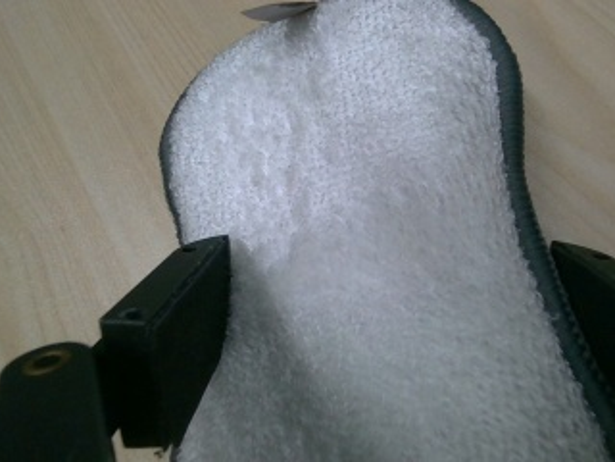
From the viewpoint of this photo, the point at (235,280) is 9.7 cm away.
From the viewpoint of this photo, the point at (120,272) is 12.6 cm away.
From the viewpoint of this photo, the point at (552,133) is 11.4 cm away.
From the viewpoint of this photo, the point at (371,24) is 10.8 cm away.
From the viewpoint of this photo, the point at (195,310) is 7.9 cm away.
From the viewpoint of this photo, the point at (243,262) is 9.8 cm away.
